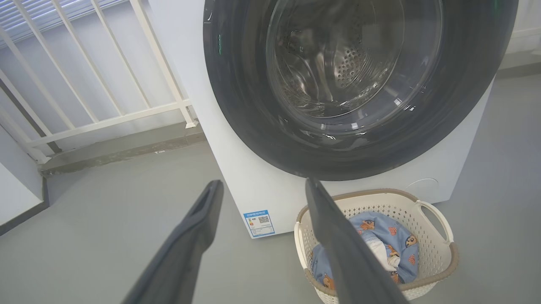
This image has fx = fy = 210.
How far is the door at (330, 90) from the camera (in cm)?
34.7
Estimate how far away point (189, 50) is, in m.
0.326
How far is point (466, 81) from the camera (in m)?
0.330
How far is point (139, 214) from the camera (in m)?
0.801
